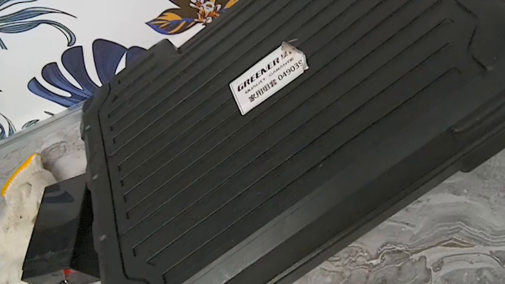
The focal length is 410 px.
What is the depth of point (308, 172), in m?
0.28
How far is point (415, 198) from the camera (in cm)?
30.1
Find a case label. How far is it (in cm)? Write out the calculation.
Location: (283, 65)
Endpoints: (236, 101), (301, 51)
Apparent size = √((301 - 236)² + (101 - 51)²) = 82 px
Actual size ≈ 6.6 cm
Depth = focal length · actual size / apparent size = 410 · 6.6 / 82 = 33.0 cm
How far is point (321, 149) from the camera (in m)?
0.28
